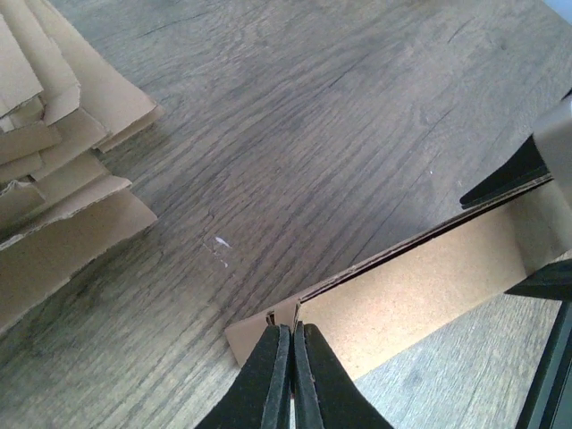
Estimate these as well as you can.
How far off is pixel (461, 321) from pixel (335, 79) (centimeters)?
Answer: About 25.1 cm, straight-line.
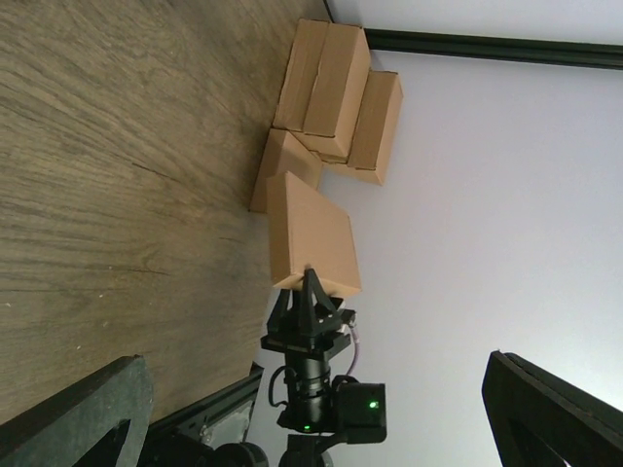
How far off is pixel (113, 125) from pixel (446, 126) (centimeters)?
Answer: About 62.2 cm, straight-line.
